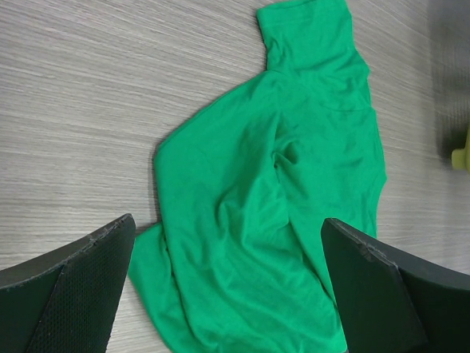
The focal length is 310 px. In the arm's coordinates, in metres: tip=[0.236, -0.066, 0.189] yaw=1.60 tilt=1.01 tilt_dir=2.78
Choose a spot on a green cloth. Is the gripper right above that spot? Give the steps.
Green cloth: pixel (282, 156)
Where the gripper would land: (135, 205)
Error right in the image ≈ 0.164 m
Error up in the image ≈ 0.053 m
Image right, in the arm's axes = (cos(yaw), sin(yaw)) = (cos(1.60), sin(1.60)) = (-0.029, 1.000)
Image up, in the arm's axes = (-sin(yaw), cos(yaw)) = (-1.000, -0.029)
Move = error right × image right + error up × image up = 0.164 × (-0.029, 1.000) + 0.053 × (-1.000, -0.029) = (-0.058, 0.162) m
Target = tip + move = (0.236, -0.066) + (-0.058, 0.162) = (0.178, 0.096) m
Length of the move = √((-0.058)² + 0.162²) = 0.172 m
Lined up (within 0.02 m)? 0.172 ≥ 0.02, so no
